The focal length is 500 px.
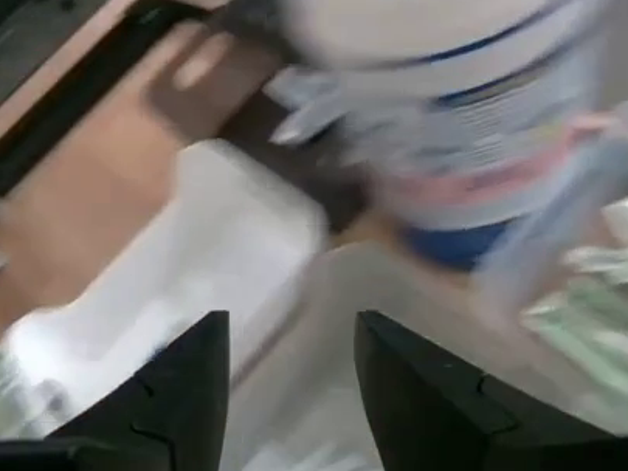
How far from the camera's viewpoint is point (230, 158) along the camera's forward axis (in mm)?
324

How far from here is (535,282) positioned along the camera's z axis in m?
0.290

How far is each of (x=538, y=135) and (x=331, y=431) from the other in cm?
18.7

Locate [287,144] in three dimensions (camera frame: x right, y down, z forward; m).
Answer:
(-0.023, -0.074, 0.412)

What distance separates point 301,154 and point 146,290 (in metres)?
0.161

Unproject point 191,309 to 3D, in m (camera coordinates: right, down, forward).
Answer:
(-0.091, 0.054, 0.363)

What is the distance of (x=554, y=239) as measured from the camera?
284 millimetres

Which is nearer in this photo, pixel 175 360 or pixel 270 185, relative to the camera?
pixel 175 360

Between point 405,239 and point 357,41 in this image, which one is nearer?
point 357,41

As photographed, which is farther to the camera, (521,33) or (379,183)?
(379,183)

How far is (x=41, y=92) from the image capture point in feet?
1.965

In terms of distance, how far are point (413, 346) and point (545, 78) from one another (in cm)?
13.6

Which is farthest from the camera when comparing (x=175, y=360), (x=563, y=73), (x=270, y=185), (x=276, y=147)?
(x=276, y=147)

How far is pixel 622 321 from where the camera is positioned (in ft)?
0.855

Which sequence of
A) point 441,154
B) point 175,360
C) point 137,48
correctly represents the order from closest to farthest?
point 175,360 < point 441,154 < point 137,48

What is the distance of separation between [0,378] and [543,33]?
1.457ft

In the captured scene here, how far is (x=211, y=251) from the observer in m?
0.381

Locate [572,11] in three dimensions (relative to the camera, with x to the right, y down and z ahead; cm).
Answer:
(8.0, -7.0, 16.8)

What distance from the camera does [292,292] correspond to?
263 millimetres

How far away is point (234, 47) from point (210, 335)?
44.7cm

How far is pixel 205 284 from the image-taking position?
0.370m

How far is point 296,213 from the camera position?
28.1cm

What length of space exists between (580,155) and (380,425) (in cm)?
19.7
